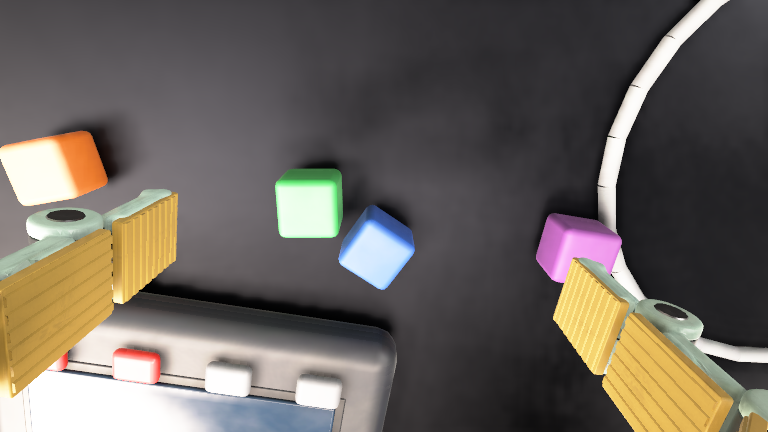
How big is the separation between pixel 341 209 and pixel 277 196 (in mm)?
48

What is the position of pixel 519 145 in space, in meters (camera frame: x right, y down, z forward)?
(0.095, -0.050, 0.316)

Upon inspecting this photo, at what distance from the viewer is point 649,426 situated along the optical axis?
139mm

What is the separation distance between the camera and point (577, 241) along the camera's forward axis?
0.29 m

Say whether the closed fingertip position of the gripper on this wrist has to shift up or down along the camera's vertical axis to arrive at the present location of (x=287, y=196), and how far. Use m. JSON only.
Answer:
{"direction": "up", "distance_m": 0.031}

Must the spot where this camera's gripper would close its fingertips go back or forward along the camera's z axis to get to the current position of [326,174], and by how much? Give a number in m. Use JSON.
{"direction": "forward", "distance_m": 0.094}

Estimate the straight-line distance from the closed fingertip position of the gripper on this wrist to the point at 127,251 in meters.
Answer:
0.10

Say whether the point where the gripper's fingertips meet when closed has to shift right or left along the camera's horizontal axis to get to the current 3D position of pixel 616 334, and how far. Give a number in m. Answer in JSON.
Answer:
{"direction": "right", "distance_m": 0.091}

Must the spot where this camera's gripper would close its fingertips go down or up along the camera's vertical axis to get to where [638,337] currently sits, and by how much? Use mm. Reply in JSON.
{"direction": "down", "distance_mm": 22}

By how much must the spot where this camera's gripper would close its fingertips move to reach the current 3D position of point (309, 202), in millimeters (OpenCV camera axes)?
(-43, -27, 83)

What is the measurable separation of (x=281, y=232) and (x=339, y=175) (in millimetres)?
55

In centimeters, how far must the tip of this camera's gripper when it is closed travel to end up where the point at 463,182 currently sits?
14.1

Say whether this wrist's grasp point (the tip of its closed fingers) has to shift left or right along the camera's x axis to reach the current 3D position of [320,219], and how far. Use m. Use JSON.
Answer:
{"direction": "left", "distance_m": 0.037}

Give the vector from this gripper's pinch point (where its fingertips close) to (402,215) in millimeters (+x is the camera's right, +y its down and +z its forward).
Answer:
(18, -19, 127)

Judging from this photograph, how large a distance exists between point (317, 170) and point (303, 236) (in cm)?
4.8

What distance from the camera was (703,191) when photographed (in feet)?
1.07

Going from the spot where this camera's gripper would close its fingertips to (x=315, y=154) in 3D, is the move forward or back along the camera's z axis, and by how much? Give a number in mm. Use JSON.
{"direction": "forward", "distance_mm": 113}

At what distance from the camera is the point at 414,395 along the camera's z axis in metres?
0.38

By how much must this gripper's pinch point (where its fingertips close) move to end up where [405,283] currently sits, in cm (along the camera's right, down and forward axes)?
(2.1, 3.4, 14.5)

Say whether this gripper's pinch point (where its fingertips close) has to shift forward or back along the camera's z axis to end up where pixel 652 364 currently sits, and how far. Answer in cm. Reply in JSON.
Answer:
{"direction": "back", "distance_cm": 6.2}
